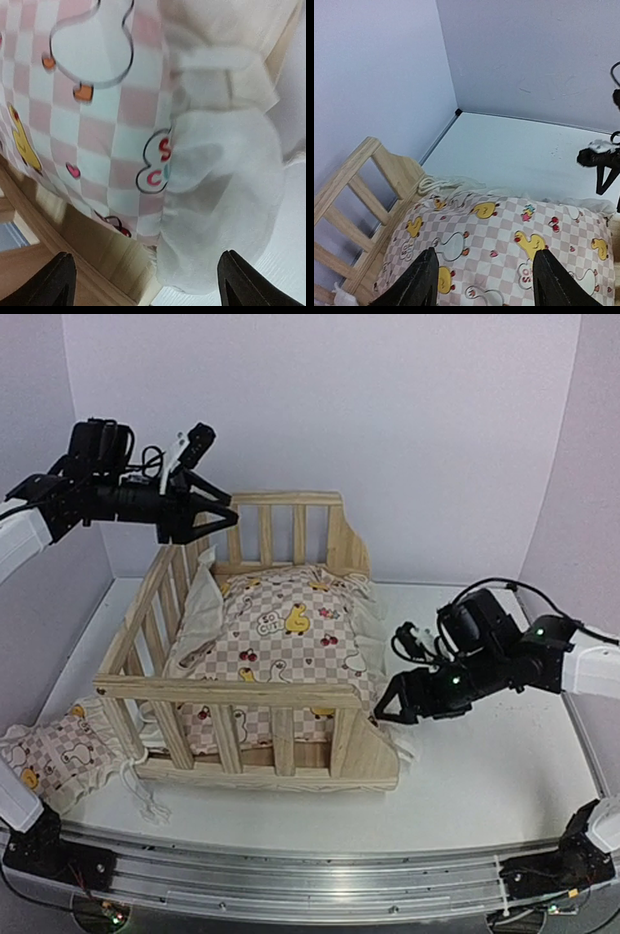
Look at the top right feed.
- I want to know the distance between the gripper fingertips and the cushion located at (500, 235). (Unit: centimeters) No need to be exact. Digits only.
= 18
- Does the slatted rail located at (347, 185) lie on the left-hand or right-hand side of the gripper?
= left
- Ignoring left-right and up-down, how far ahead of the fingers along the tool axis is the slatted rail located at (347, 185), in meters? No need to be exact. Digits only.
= 0.20
